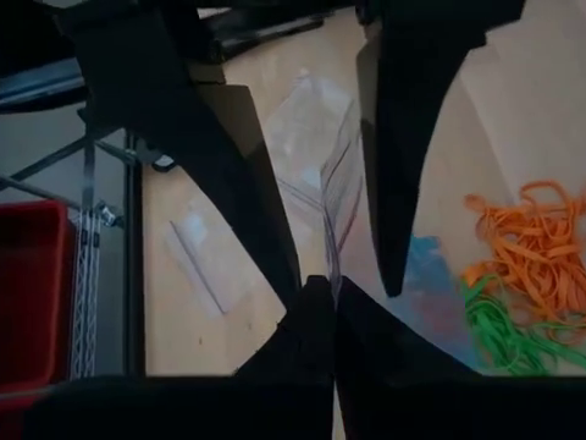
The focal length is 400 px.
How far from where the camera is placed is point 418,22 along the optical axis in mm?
83

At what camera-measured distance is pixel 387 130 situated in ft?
0.320

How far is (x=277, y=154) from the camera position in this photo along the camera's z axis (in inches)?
20.78

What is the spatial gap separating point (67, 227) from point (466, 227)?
51.52 inches

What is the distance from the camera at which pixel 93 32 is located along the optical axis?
0.290 feet

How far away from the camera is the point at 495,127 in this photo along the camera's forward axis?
0.414 metres

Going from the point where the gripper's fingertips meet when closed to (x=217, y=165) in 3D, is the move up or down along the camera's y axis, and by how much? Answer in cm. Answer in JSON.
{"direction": "up", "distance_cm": 3.4}

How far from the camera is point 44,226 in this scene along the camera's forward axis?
1.362 meters

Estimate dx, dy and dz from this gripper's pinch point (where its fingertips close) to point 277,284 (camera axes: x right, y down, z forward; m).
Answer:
(-0.016, -0.001, 0.011)

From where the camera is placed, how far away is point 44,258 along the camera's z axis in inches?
53.15

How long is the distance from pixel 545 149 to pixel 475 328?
19.1 cm

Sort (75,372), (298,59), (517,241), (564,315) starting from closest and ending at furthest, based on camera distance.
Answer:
(564,315)
(517,241)
(298,59)
(75,372)

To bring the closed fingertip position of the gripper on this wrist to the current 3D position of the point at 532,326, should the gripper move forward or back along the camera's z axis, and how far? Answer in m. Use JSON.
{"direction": "forward", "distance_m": 0.228}

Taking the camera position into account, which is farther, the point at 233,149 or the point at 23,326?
the point at 23,326

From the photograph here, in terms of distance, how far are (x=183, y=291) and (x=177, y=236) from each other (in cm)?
8.1

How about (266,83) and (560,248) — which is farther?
(266,83)

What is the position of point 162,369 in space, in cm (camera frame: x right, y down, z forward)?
(-16.5, 19.0, 50.2)

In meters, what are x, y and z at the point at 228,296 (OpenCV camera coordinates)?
(-0.080, 0.095, 0.493)

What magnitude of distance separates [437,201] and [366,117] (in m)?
0.340

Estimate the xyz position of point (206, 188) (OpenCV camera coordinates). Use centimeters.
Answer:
(-2.3, -0.8, 10.8)

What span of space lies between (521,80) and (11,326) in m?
1.451

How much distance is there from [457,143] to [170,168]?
0.408 m

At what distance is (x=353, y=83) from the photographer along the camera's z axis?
508 millimetres

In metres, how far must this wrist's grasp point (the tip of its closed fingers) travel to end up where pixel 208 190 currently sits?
0.045

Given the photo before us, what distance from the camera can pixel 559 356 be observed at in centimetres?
32.6

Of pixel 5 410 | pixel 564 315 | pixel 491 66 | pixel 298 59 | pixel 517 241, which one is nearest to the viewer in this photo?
pixel 564 315

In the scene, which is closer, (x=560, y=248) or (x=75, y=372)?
(x=560, y=248)
